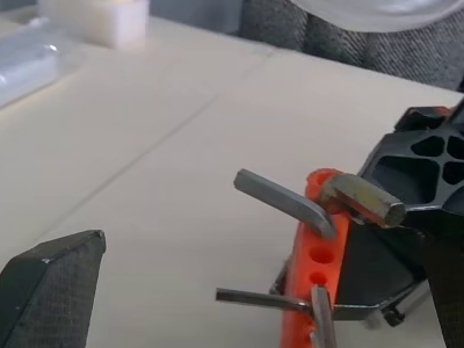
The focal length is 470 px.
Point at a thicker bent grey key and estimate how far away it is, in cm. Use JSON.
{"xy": [284, 195], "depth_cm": 9.7}
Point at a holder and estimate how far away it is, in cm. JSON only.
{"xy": [313, 326], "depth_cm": 9.5}
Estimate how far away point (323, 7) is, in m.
0.719
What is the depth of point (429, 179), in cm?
10.7
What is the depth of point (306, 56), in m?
0.701
